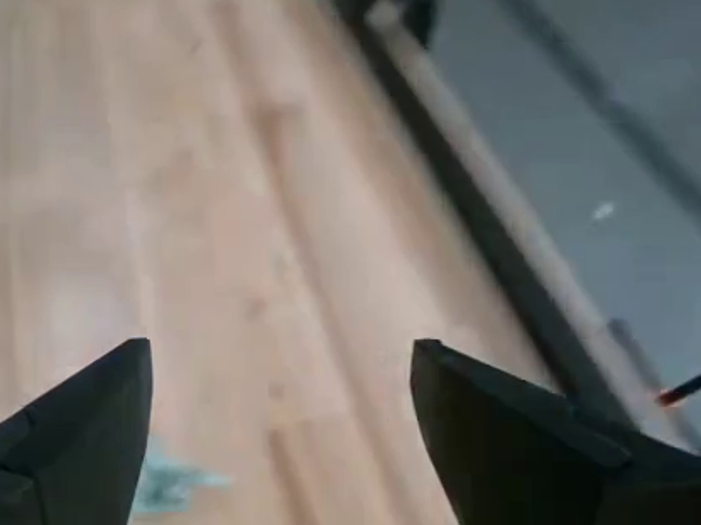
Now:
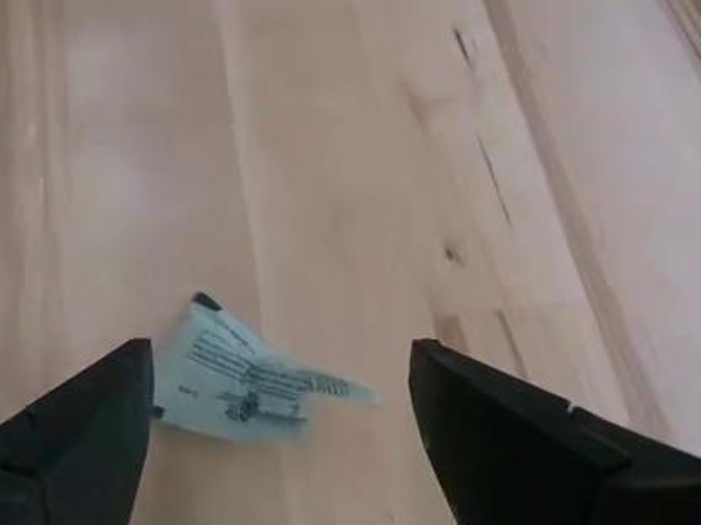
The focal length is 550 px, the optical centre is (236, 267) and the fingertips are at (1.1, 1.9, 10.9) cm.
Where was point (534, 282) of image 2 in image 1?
[324, 403]
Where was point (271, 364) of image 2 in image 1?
[169, 468]
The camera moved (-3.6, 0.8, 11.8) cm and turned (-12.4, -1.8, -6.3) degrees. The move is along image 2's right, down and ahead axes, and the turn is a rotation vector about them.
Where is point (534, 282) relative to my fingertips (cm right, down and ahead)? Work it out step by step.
Same point in image 1: (324, 403)
Lens distortion: small
With the camera's turn undone = (324, 403) rotated by (12.4, 1.8, 6.3) degrees = (330, 291)
Shift in x = 330 - 534 = -204 px
Pixels from centre = 330 - 236 = 94 px
Depth = (focal length × move right - pixels from centre × move ahead) / shift = (550 × (-3.6) - 94 × 11.8) / (-204) = (-1980 - 1109.2) / (-204) = -3089.2 / (-204) = 15.1 cm
Right of the camera = (x - centre x) × depth / focal length = (534 - 236) × 15.1 / 550 = 8.2 cm
Down from the camera = (y - centre y) × depth / focal length = (282 - 267) × 15.1 / 550 = 0.4 cm
Offset = (right, down, depth) - fingertips = (8.2, 0.4, 15.1) - (1.1, 1.9, 10.9) = (7.1, -1.5, 4.2) cm
Between the fingers? no
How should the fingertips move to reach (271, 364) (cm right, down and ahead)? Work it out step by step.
Same point in image 1: (169, 468)
Lens distortion: small
With the camera's turn undone = (169, 468) rotated by (12.4, 1.8, 6.3) degrees = (175, 334)
Shift in x = 175 - 271 = -96 px
Pixels from centre = 175 - 236 = -61 px
Depth = (focal length × move right - pixels from centre × move ahead) / shift = (550 × (-3.6) - (-61) × 11.8) / (-96) = (-1980 - (-719.8)) / (-96) = -1260.2 / (-96) = 13.1 cm
Right of the camera = (x - centre x) × depth / focal length = (271 - 236) × 13.1 / 550 = 0.8 cm
Down from the camera = (y - centre y) × depth / focal length = (364 - 267) × 13.1 / 550 = 2.3 cm
Offset = (right, down, depth) - fingertips = (0.8, 2.3, 13.1) - (1.1, 1.9, 10.9) = (-0.3, 0.4, 2.2) cm
Between the fingers? no
